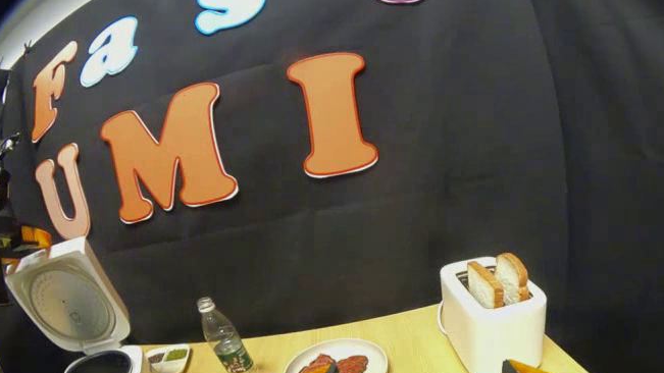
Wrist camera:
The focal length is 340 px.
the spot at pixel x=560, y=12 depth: 0.54 meters.
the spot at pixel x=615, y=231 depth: 0.49 meters.
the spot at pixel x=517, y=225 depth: 0.68 meters.
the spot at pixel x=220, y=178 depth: 0.71 meters.
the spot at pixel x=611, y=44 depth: 0.43 meters.
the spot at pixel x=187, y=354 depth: 0.67 meters.
